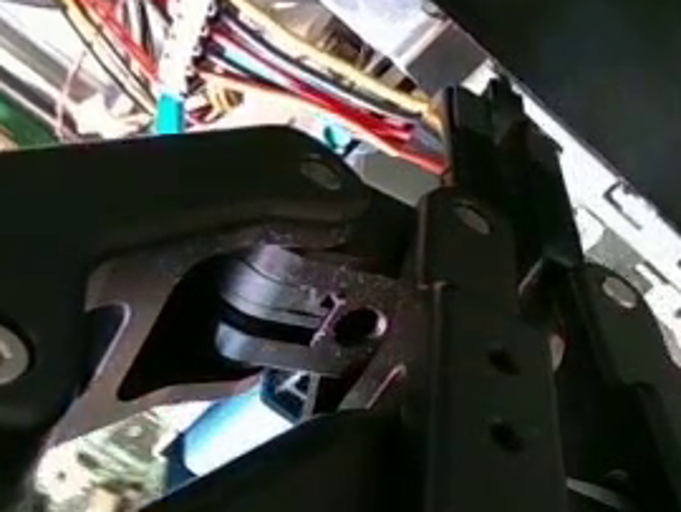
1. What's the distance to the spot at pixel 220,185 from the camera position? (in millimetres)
Around 105 mm
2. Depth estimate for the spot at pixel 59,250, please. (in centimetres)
Around 8.7 cm
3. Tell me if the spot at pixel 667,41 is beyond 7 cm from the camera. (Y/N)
Y
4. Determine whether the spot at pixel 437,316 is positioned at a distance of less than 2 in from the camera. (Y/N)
N
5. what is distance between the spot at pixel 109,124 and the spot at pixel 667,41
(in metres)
Around 0.220 m
